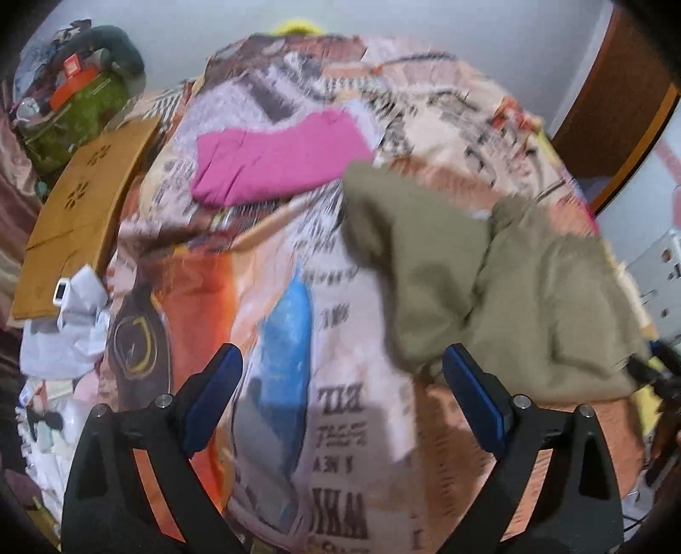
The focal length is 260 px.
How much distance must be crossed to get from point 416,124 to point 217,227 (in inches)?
11.76

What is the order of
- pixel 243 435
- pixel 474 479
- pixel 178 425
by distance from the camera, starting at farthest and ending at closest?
pixel 243 435
pixel 474 479
pixel 178 425

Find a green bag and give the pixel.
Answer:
(81, 115)

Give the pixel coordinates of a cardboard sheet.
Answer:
(81,213)

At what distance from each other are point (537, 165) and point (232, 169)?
1.624 feet

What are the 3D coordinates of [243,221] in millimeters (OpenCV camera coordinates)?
(-117, -62, 293)

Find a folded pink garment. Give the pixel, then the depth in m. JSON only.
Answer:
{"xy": [276, 162], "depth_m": 0.326}

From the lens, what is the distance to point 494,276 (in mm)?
155

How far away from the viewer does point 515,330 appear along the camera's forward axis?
132 mm

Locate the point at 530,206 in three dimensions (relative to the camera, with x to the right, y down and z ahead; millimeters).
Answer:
(171, -61, 186)

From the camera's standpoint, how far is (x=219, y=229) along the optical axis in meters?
0.26

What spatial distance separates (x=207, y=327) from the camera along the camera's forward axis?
0.709 feet

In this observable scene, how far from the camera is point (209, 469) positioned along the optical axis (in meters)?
0.13

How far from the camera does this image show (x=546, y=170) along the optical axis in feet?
1.07

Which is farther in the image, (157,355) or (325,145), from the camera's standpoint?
(325,145)

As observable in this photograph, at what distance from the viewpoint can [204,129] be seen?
36.4 cm

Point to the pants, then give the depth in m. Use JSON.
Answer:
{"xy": [489, 281], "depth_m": 0.153}

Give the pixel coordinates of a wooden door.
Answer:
(616,98)

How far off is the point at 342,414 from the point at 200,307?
0.555 ft

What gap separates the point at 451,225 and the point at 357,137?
0.736 ft

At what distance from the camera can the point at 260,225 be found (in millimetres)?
265

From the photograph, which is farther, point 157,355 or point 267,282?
point 267,282
